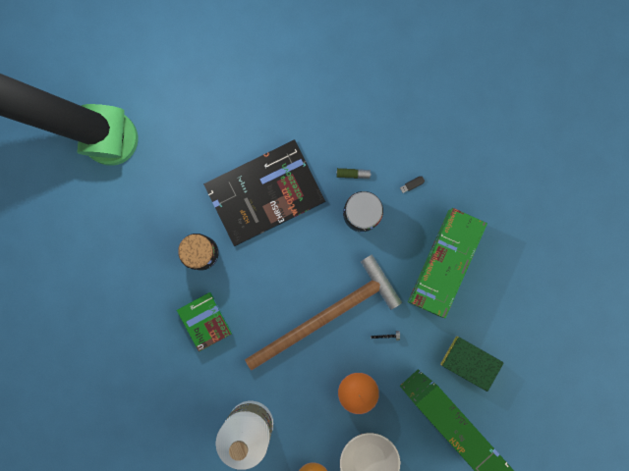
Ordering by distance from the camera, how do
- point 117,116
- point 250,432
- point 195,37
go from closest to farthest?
point 250,432 → point 117,116 → point 195,37

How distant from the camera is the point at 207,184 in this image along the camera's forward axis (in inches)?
74.55

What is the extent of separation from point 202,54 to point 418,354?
72.3 centimetres

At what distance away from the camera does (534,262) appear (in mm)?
1902

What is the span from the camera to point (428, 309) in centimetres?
183.3

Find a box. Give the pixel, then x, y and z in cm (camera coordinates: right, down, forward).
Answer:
(204, 322), at (-20.9, 16.6, 186.9)

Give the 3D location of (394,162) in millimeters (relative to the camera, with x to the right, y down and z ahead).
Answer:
(157, -143, 1912)

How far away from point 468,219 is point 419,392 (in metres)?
0.367

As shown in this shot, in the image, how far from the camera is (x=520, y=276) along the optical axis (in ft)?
6.237

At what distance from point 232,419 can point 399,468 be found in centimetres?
37.3

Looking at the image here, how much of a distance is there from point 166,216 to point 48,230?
0.231 m

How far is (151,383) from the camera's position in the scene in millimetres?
1891

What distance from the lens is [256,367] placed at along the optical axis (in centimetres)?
187.6

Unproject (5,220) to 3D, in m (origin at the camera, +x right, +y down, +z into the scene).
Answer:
(-0.602, -0.030, 1.906)

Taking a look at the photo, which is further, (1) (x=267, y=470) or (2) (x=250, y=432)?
(1) (x=267, y=470)

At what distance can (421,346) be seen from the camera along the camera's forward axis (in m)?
1.894

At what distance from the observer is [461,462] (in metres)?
1.883

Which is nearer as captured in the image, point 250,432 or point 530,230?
point 250,432
